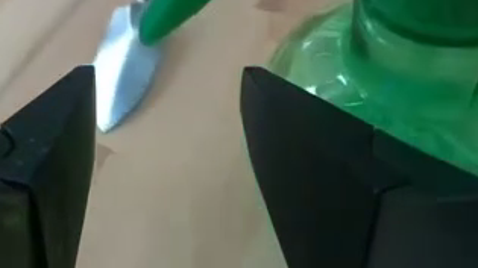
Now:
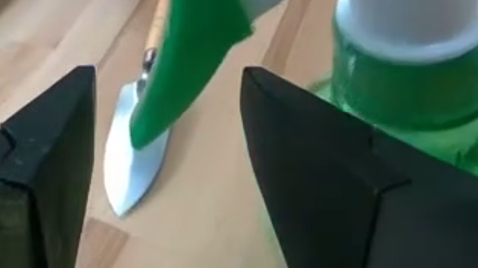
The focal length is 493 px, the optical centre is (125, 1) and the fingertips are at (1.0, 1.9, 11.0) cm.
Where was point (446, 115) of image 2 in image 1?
out of view
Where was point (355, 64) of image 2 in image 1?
out of view
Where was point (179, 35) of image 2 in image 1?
out of view
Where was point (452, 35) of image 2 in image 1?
out of view
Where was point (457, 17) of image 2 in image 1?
out of view
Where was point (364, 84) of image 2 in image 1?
out of view
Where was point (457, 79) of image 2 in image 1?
out of view
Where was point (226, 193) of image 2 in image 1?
[215, 117]
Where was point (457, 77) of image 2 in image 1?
out of view
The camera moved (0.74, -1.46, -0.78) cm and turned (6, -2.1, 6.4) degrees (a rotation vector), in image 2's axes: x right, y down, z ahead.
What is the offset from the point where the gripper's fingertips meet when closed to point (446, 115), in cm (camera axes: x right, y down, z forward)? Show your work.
In image 1: out of view, so can't triangulate
Depth by eye ≈ 10.0 cm
Right of the camera = (x - centre x) * depth / focal length = (446 - 125) * 10.0 / 493 = 6.5 cm
Down from the camera = (y - centre y) * depth / focal length = (115 - 1) * 10.0 / 493 = 2.3 cm
Offset = (right, down, depth) - fingertips = (6.5, 2.3, 10.0) - (1.0, 1.9, 11.0) = (5.5, 0.4, -1.0) cm
Would the fingertips close on that exact spot? no
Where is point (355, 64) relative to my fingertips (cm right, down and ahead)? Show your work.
In image 1: out of view, so can't triangulate
Depth by eye ≈ 10.2 cm
Right of the camera = (x - centre x) * depth / focal length = (355 - 125) * 10.2 / 493 = 4.8 cm
Down from the camera = (y - centre y) * depth / focal length = (64 - 1) * 10.2 / 493 = 1.3 cm
Offset = (right, down, depth) - fingertips = (4.8, 1.3, 10.2) - (1.0, 1.9, 11.0) = (3.8, -0.6, -0.8) cm
Would the fingertips close on that exact spot? maybe
